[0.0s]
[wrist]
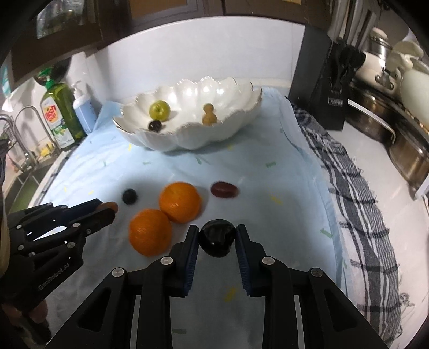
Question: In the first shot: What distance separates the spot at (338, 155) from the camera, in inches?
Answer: Estimated at 9 in.

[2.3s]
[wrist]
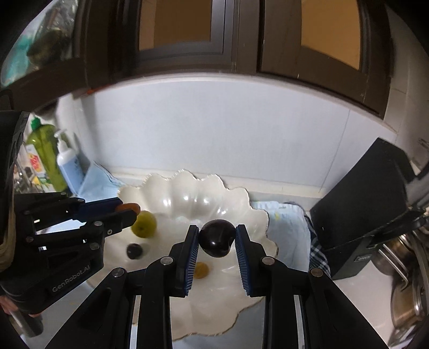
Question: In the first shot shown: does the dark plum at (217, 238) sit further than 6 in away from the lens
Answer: No

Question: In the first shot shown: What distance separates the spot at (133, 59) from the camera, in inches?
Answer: Approximately 12 in.

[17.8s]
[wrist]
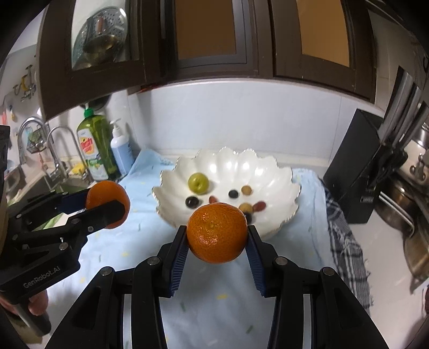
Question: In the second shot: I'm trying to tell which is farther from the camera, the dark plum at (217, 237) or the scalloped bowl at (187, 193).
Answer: It would be the scalloped bowl.

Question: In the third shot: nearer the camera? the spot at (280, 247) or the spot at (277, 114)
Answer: the spot at (280, 247)

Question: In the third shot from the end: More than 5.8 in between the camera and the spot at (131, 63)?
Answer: Yes

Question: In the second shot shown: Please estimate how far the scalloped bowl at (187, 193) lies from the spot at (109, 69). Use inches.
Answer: My estimate is 13 in.

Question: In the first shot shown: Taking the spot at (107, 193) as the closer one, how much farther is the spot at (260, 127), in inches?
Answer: About 3 in.

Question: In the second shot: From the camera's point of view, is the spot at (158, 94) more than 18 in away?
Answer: No

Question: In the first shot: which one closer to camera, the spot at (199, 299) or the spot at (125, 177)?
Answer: The nearer one is the spot at (199, 299).

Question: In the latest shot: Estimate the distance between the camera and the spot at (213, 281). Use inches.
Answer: Roughly 9 in.

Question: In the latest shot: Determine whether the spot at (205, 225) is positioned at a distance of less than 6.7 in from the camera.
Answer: Yes

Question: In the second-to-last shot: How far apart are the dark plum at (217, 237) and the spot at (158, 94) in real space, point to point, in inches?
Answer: About 10 in apart.

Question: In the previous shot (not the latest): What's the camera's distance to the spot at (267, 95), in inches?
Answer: The depth is 9 in.

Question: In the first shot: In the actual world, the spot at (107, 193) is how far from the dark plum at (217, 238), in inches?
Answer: About 8 in, straight-line.

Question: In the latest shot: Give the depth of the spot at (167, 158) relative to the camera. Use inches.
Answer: Roughly 19 in from the viewpoint.

